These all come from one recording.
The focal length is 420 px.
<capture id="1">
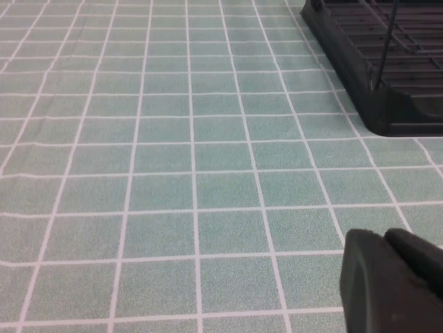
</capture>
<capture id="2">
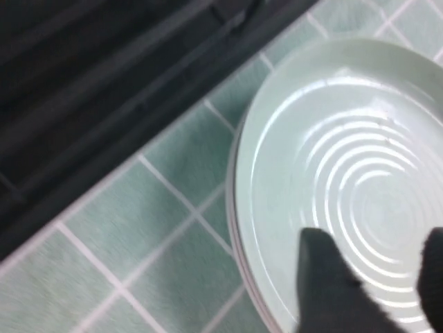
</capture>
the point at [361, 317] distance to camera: 6.8cm
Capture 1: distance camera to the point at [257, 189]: 33.5cm
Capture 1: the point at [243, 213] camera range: 31.5cm
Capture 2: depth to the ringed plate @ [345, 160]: 22.4cm
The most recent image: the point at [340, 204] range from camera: 21.5cm
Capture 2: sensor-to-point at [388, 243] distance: 21.7cm
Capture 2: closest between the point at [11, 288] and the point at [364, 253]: the point at [11, 288]
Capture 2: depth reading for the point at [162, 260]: 18.8cm
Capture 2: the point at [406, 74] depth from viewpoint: 24.1cm
